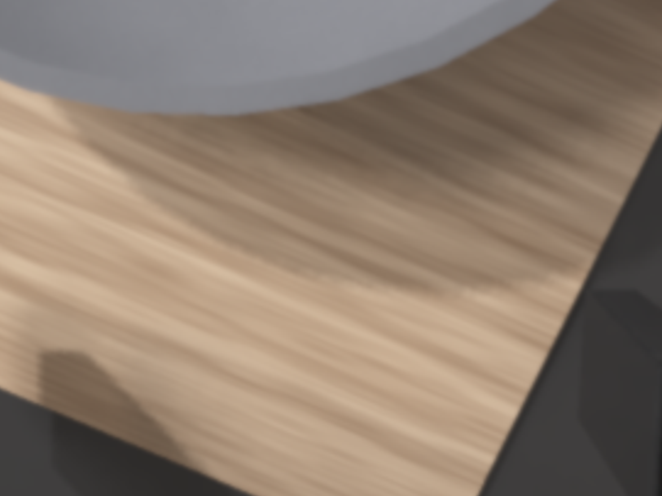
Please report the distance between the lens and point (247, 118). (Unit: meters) 0.136 meters
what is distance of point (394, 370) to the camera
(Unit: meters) 0.146 meters
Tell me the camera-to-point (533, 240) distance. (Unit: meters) 0.141 meters
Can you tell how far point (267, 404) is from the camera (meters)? 0.147 meters
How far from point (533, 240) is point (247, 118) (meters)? 0.041 meters
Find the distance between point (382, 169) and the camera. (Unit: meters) 0.138 meters
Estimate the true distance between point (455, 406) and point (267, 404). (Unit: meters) 0.025 meters
